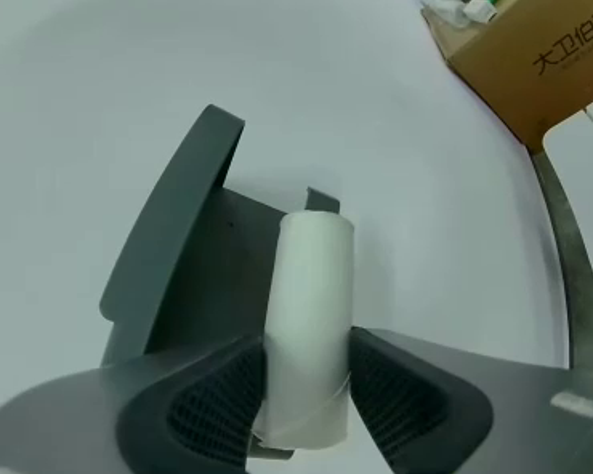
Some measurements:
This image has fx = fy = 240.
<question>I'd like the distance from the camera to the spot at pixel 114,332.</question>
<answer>2.8 in</answer>
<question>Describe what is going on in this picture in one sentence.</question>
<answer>My gripper has a white roll between its fingers, above a dark grey holder on a white surface, with a brown box in the upper right corner.</answer>
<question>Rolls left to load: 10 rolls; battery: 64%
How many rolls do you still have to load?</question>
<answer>10 rolls</answer>
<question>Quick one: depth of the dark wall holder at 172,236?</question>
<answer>3.5 in</answer>
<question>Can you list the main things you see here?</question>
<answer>white roll, dark grey holder, brown box, gripper fingers</answer>
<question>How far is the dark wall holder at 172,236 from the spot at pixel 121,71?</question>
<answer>8.8 in</answer>
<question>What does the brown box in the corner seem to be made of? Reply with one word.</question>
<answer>cardboard</answer>
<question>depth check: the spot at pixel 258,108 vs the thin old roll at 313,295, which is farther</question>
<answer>the spot at pixel 258,108</answer>
